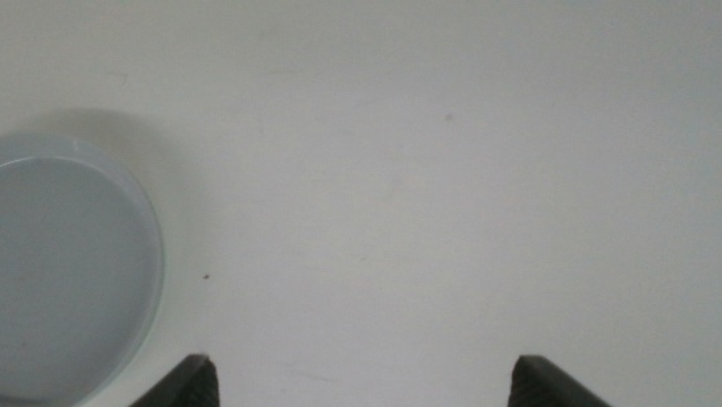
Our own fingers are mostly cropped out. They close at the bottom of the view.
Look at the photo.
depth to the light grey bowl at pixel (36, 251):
399 mm
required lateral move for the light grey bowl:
left
